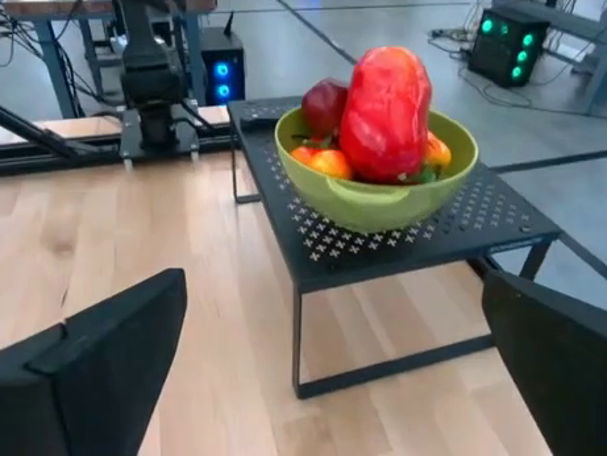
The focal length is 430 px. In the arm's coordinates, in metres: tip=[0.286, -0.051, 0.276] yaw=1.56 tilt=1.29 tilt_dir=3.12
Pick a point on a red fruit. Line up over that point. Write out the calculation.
Red fruit: pixel (387, 107)
Going straight down, the gripper lands: below the picture
Gap right in the picture ≈ 0.045 m
Gap up in the picture ≈ 0.180 m
Picture right, in the arm's axes = (cos(yaw), sin(yaw)) = (cos(1.56), sin(1.56)) = (0.011, 1.000)
Picture up, in the arm's axes = (-sin(yaw), cos(yaw)) = (-1.000, 0.011)
Move = gap right × picture right + gap up × picture up = 0.045 × (0.011, 1.000) + 0.180 × (-1.000, 0.011) = (-0.180, 0.047) m
Target = tip + move = (0.286, -0.051) + (-0.180, 0.047) = (0.106, -0.004) m
Length of the move = √((-0.180)² + 0.047²) = 0.186 m
Lined up to begin with (within 0.02 m)? 0.186 ≥ 0.02, so no
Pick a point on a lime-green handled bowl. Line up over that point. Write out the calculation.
Lime-green handled bowl: pixel (370, 207)
Going straight down, the gripper lands: below the picture
Gap right in the picture ≈ 0.035 m
Gap up in the picture ≈ 0.143 m
Picture right, in the arm's axes = (cos(yaw), sin(yaw)) = (cos(1.56), sin(1.56)) = (0.011, 1.000)
Picture up, in the arm's axes = (-sin(yaw), cos(yaw)) = (-1.000, 0.011)
Move = gap right × picture right + gap up × picture up = 0.035 × (0.011, 1.000) + 0.143 × (-1.000, 0.011) = (-0.143, 0.037) m
Target = tip + move = (0.286, -0.051) + (-0.143, 0.037) = (0.143, -0.014) m
Length of the move = √((-0.143)² + 0.037²) = 0.148 m
Lined up to begin with (within 0.02 m)? 0.148 ≥ 0.02, so no
